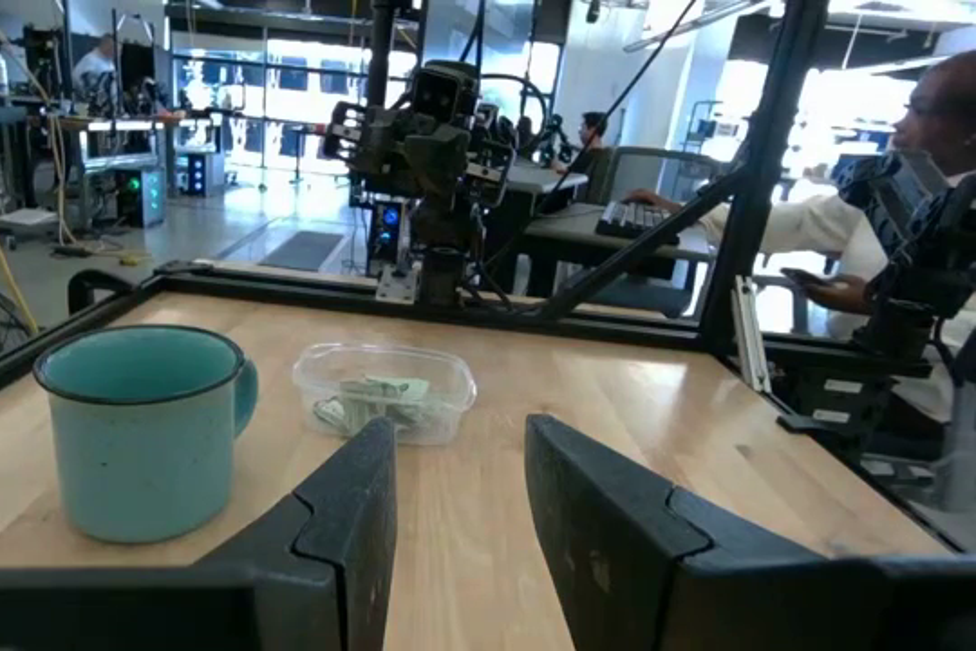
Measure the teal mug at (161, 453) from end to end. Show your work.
Physical size ≈ 13.7 cm
Edge pixels: (135, 326), (179, 535)
Size in the image = √((179 - 135)² + (535 - 326)²) = 214 px
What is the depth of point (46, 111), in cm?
363.9
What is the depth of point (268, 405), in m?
0.50
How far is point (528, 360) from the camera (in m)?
0.67
